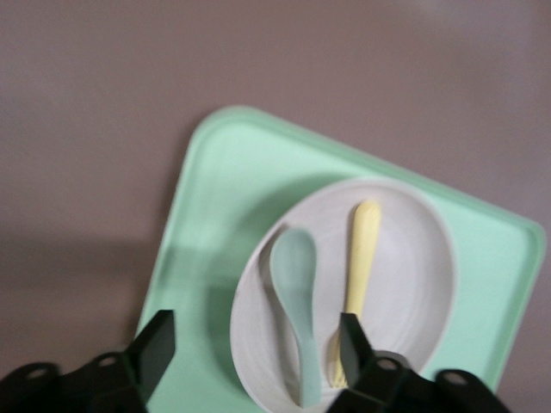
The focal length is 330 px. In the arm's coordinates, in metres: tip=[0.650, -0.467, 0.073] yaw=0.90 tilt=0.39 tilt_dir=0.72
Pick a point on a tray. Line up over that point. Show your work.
Tray: at (251, 163)
Where the gripper would land: (234, 301)
Offset right in the image: about 0.021 m
Offset up in the image: about 0.083 m
Image right, in the arm's axes = (cos(yaw), sin(yaw)) = (cos(0.90), sin(0.90)) = (0.622, 0.783)
Image up, in the arm's axes = (-sin(yaw), cos(yaw)) = (-0.783, 0.622)
Move = offset right * image right + offset up * image up = 0.021 * (0.622, 0.783) + 0.083 * (-0.783, 0.622) = (-0.052, 0.068) m
New position = tip + move = (0.650, -0.467) + (-0.052, 0.068) = (0.598, -0.399) m
Distance to move = sqrt((-0.052)^2 + 0.068^2) = 0.086 m
Lined up before the move (within 0.02 m)? 0.086 >= 0.02, so no
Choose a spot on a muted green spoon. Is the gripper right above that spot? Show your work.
Muted green spoon: at (294, 249)
Where the gripper would land: (234, 301)
Offset right in the image: about 0.041 m
Offset up in the image: about 0.029 m
Image right, in the arm's axes = (cos(yaw), sin(yaw)) = (cos(0.90), sin(0.90)) = (0.622, 0.783)
Image up, in the arm's axes = (-sin(yaw), cos(yaw)) = (-0.783, 0.622)
Move = offset right * image right + offset up * image up = 0.041 * (0.622, 0.783) + 0.029 * (-0.783, 0.622) = (0.003, 0.050) m
New position = tip + move = (0.650, -0.467) + (0.003, 0.050) = (0.653, -0.417) m
Distance to move = sqrt(0.003^2 + 0.050^2) = 0.050 m
Lined up (within 0.02 m)? 0.050 >= 0.02, so no
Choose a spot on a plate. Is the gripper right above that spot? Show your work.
Plate: at (411, 280)
Where the gripper would land: (234, 301)
Offset right in the image: about 0.149 m
Offset up in the image: about -0.012 m (measured in the arm's xy plane; from this camera angle, the point appears above the landing spot)
Image right, in the arm's axes = (cos(yaw), sin(yaw)) = (cos(0.90), sin(0.90)) = (0.622, 0.783)
Image up, in the arm's axes = (-sin(yaw), cos(yaw)) = (-0.783, 0.622)
Move = offset right * image right + offset up * image up = 0.149 * (0.622, 0.783) + (-0.012) * (-0.783, 0.622) = (0.102, 0.109) m
New position = tip + move = (0.650, -0.467) + (0.102, 0.109) = (0.752, -0.358) m
Distance to move = sqrt(0.102^2 + 0.109^2) = 0.149 m
Lined up (within 0.02 m)? 0.149 >= 0.02, so no
